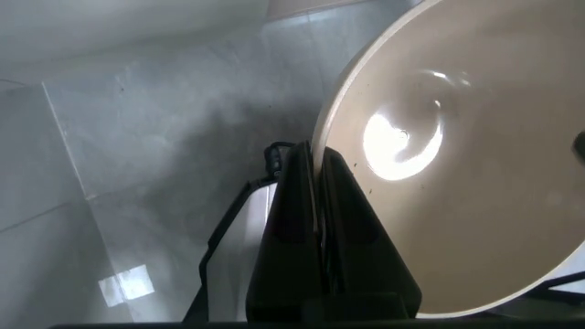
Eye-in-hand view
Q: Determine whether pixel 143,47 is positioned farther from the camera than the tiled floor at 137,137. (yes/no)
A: No.
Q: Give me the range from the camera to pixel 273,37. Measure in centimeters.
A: 60.8 cm.
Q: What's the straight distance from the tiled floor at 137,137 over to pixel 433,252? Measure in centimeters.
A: 59.4 cm.
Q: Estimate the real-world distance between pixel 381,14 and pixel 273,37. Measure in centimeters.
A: 24.3 cm.
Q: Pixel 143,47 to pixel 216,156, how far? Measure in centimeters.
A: 25.7 cm.
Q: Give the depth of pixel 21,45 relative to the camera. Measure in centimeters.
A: 33.1 cm.
